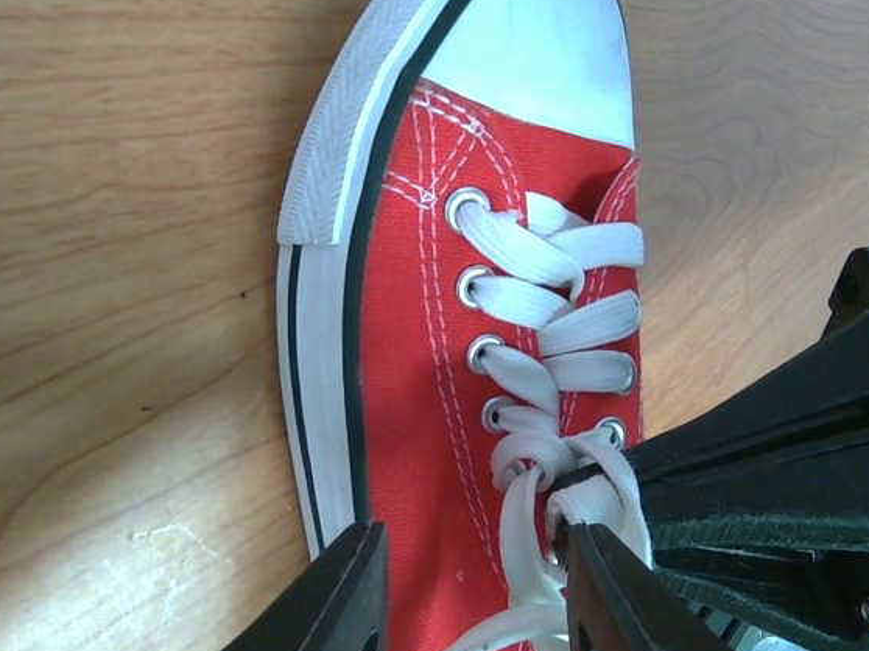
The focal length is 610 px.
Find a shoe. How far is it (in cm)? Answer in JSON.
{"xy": [458, 235], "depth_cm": 12.6}
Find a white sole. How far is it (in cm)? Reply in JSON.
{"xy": [327, 178], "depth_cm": 11.8}
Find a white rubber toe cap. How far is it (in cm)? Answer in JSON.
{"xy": [534, 50], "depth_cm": 12.6}
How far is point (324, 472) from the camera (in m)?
0.124
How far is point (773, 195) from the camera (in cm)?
33.3
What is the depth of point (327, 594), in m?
0.070
